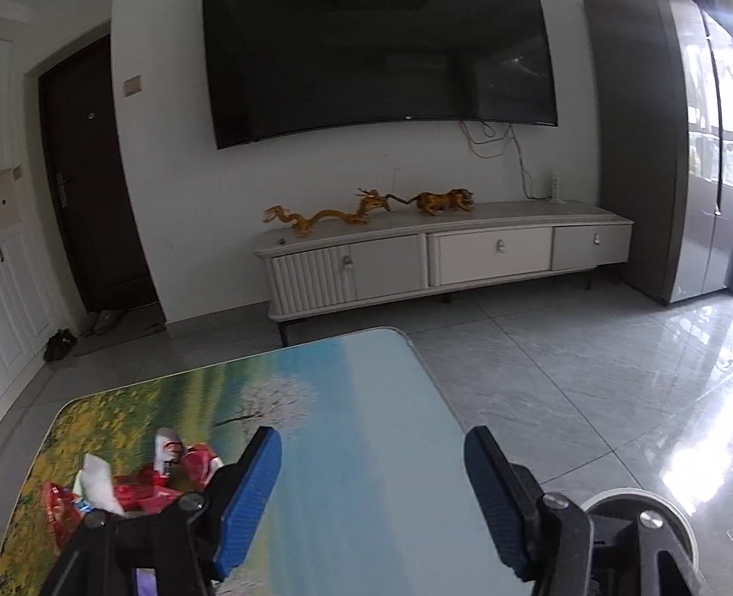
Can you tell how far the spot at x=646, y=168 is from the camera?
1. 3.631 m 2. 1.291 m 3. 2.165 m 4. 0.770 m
2.
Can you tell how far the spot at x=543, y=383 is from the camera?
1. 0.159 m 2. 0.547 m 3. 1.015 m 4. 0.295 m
3.
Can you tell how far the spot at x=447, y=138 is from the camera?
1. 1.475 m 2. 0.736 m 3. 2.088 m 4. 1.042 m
1.
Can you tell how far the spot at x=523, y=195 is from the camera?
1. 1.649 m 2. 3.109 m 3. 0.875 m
1.
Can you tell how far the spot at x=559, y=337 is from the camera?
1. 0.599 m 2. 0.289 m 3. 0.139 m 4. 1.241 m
4.
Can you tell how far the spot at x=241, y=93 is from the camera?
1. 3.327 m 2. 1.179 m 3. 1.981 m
2.
